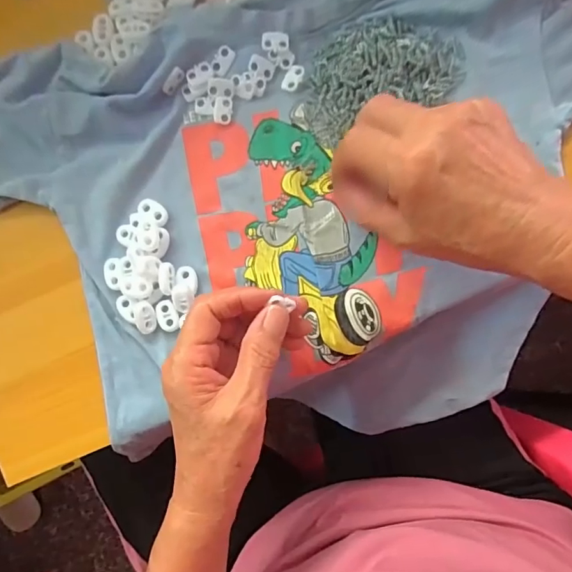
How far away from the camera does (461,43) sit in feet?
1.182

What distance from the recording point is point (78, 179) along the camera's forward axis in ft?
1.092

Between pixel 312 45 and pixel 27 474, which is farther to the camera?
pixel 312 45

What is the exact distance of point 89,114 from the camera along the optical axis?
0.334 meters

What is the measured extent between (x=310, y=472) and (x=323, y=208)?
12.07 inches

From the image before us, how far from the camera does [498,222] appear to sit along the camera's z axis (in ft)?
0.847

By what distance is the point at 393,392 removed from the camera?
376 mm

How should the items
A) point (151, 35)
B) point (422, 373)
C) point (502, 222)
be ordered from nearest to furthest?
1. point (502, 222)
2. point (151, 35)
3. point (422, 373)

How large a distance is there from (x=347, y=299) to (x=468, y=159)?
0.371 feet

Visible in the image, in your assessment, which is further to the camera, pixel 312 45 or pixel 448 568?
pixel 312 45

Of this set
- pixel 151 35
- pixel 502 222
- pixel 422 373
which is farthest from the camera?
pixel 422 373

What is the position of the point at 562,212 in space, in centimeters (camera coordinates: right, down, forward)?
(13.8, -3.4, 25.6)

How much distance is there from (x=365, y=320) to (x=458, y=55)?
193 mm

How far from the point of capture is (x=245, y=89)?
34.7 cm

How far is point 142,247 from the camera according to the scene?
31.9 cm

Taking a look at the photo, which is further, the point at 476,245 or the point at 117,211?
the point at 117,211

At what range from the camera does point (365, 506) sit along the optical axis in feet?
1.146

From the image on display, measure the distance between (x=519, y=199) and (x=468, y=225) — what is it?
0.086ft

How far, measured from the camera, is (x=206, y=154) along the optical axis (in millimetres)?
342

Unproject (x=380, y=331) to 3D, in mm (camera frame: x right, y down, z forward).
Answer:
(64, 34, 326)

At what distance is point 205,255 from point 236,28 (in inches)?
6.10

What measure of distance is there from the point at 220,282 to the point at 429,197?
14.6 cm

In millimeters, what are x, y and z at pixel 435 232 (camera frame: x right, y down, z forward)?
(81, -27, 269)
